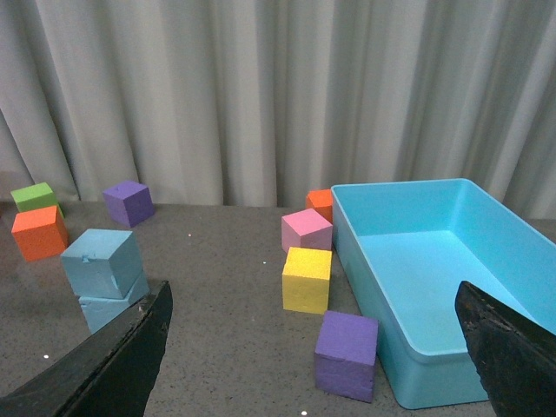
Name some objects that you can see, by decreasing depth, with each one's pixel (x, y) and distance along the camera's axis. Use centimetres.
green cube: [40, 195]; 62.5 cm
purple cube: [129, 202]; 62.0 cm
gray curtain: [253, 102]; 60.2 cm
orange cube: [321, 201]; 59.4 cm
light blue plastic bin: [405, 250]; 56.9 cm
orange cube: [39, 234]; 54.3 cm
pink cube: [307, 228]; 51.4 cm
yellow cube: [306, 273]; 42.8 cm
light blue cube: [97, 312]; 40.6 cm
light blue cube: [101, 263]; 37.1 cm
purple cube: [345, 352]; 33.4 cm

